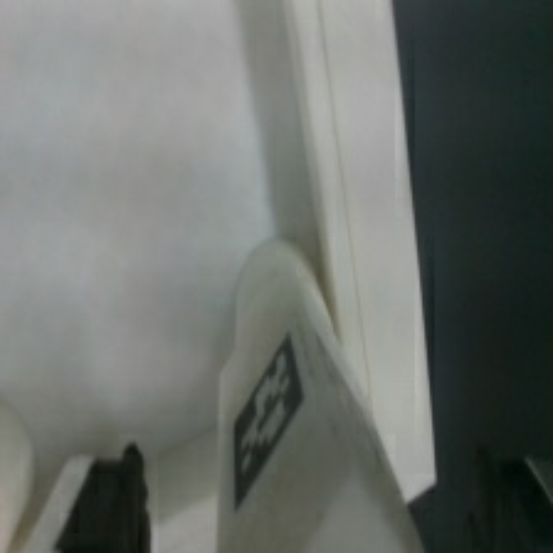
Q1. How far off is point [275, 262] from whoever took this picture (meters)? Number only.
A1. 0.132

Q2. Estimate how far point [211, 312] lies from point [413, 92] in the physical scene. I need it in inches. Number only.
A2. 3.5

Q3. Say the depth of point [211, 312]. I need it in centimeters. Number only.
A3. 14.7

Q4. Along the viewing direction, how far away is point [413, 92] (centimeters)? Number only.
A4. 14.4

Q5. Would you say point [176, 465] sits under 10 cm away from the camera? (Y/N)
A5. N

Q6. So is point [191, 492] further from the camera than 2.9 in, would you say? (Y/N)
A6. Y

